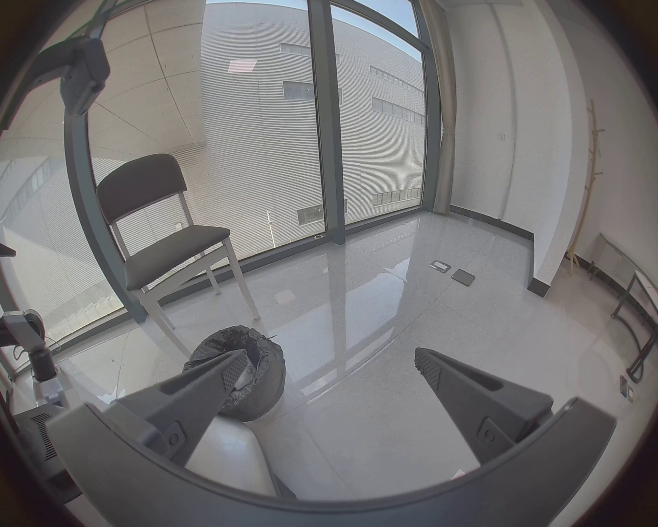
quick q: the spot at pixel (280, 140) under 200 cm from the cam?
A: Yes B: No
-> A: Yes
Estimate, in the real 3D scene, the distance from the spot at pixel (313, 248) to the spot at pixel (241, 144).
A: 28 cm B: 16 cm C: 85 cm D: 49 cm
-> C: 85 cm
The spot at pixel (313, 248) is less than 70 cm from camera, true?
A: No B: Yes
-> A: No
Which is at less depth: the spot at pixel (480, 339) or the spot at pixel (241, 144)?
A: the spot at pixel (241, 144) B: the spot at pixel (480, 339)
-> B: the spot at pixel (480, 339)
